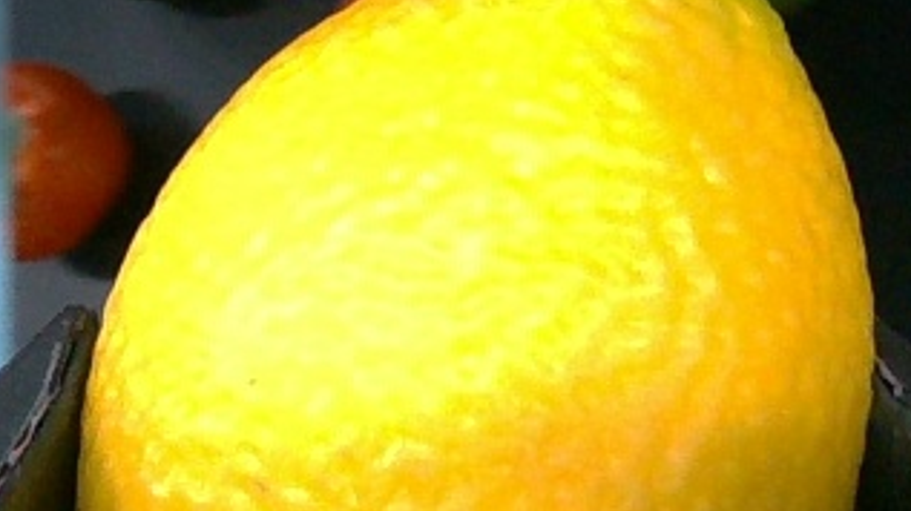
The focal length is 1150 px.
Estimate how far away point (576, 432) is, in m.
0.067
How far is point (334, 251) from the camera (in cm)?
7.2
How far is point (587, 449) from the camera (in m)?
0.067
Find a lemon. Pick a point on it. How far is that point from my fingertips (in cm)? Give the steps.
Where the fingertips would meet: pixel (443, 351), depth ~ 10.0 cm
Lemon: pixel (478, 397), depth ~ 6.8 cm
Ahead = object depth - fingertip depth = 6.8 - 10.0 = -3.2 cm
Right of the fingertips ~ 0.0 cm
Down from the fingertips ~ -0.5 cm
Distance = sqrt(ahead**2 + right**2 + down**2) = sqrt((-3.2)**2 + 0.0**2 + (-0.5)**2) = 3.2 cm
